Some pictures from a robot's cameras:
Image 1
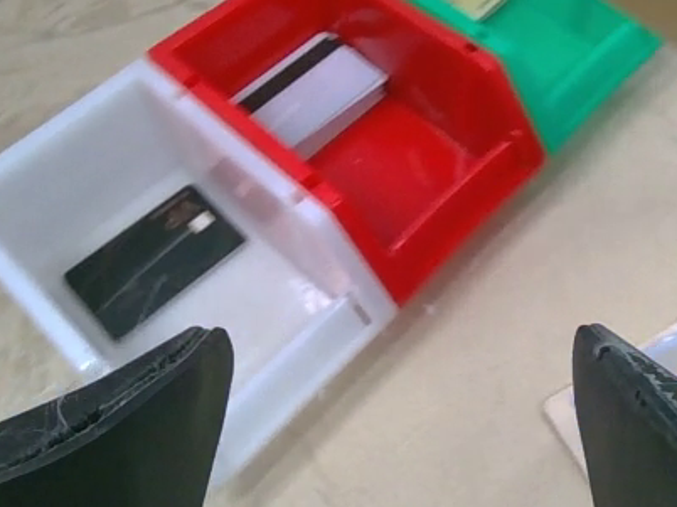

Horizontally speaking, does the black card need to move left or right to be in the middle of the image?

Right

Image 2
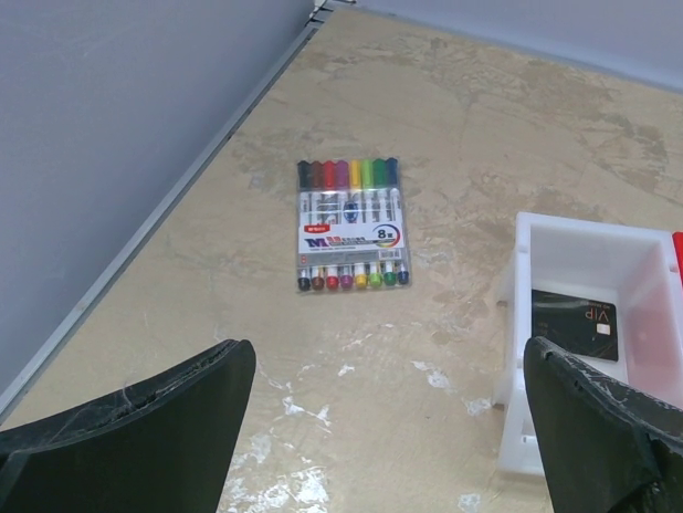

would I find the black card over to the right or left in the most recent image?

Right

